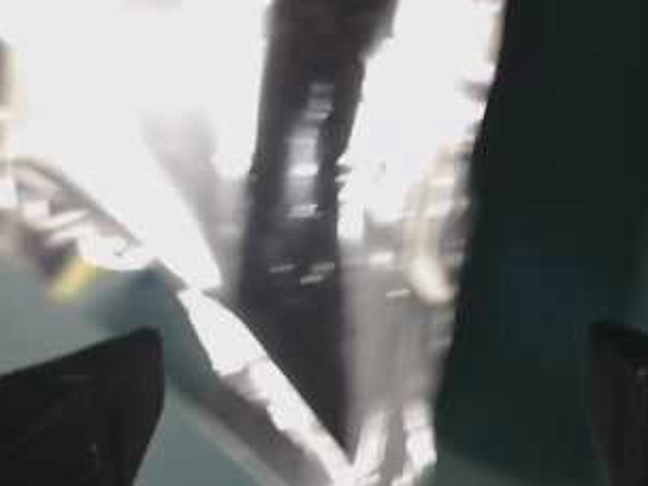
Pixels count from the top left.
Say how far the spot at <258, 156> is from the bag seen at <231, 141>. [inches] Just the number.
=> 0.3
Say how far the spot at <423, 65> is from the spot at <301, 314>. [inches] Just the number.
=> 2.2
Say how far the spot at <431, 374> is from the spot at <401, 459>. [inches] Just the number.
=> 0.7
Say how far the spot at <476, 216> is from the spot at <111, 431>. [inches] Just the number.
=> 3.0
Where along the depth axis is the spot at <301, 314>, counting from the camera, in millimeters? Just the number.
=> 241
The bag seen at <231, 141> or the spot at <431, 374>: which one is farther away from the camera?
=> bag seen at <231, 141>
